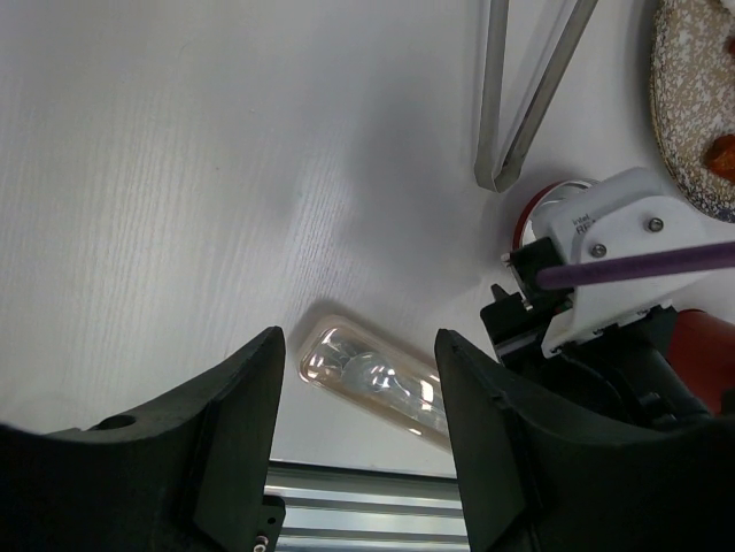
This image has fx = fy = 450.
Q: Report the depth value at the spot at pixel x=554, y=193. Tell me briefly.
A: 33.3 centimetres from the camera.
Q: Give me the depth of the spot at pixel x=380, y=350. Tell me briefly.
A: Roughly 31.5 centimetres.
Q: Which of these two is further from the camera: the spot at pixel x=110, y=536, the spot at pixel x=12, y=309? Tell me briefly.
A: The spot at pixel x=12, y=309 lies farther out.
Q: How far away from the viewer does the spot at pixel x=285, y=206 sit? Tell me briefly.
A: 28.7 centimetres, roughly.
